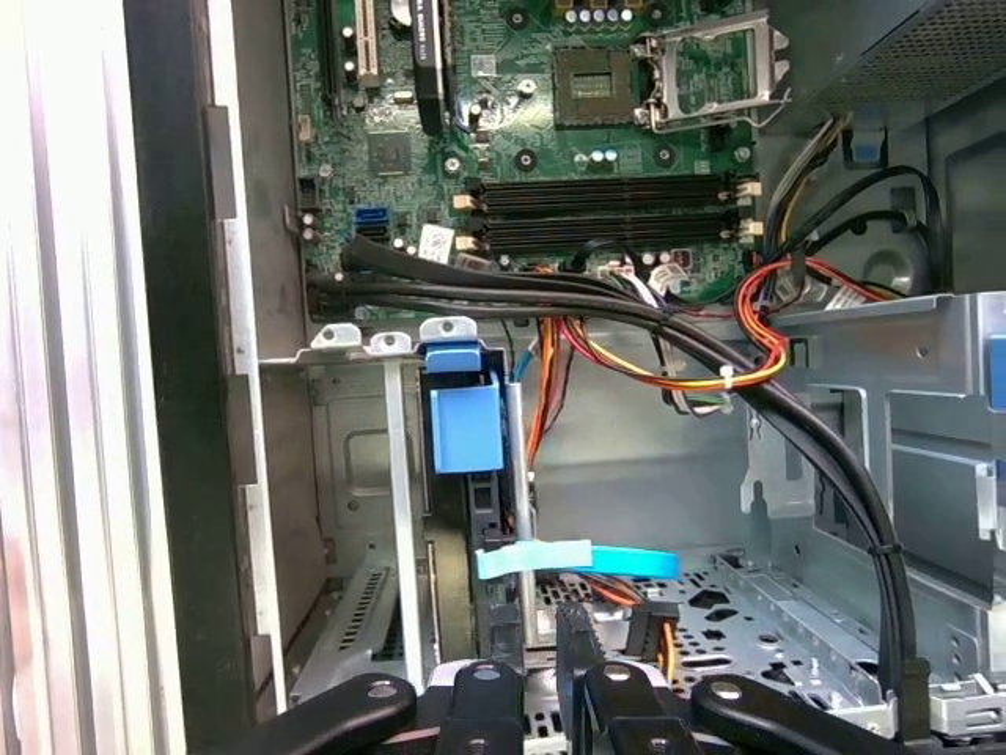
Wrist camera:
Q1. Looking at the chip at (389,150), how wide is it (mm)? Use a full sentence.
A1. To fit around the chip at (389,150), the fingers should spread 22 millimeters.

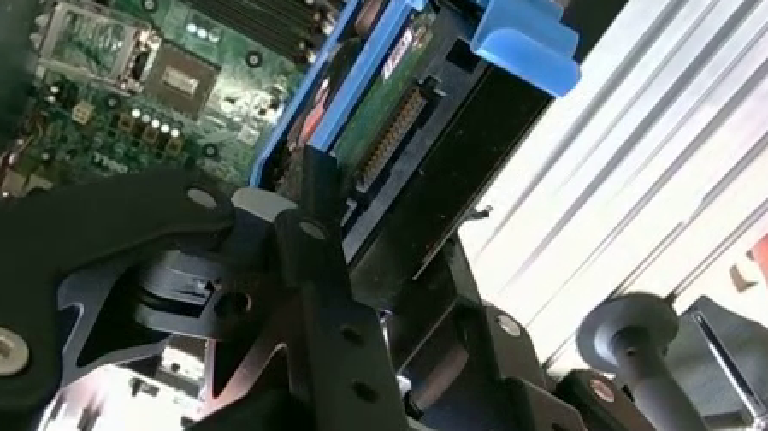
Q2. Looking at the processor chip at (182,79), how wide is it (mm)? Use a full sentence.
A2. To fit around the processor chip at (182,79), the fingers should spread 42 millimeters.

